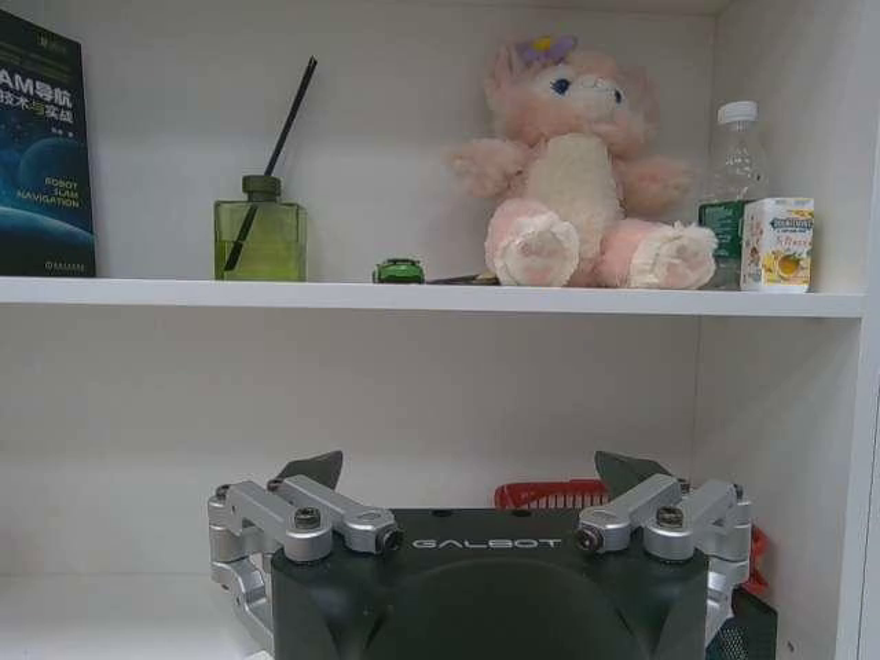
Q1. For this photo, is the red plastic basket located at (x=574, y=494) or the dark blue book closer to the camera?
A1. The dark blue book

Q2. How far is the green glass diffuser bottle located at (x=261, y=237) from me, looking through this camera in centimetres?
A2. 57.8 centimetres

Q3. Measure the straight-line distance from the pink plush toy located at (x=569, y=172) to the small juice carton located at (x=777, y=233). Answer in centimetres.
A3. 18.3 centimetres

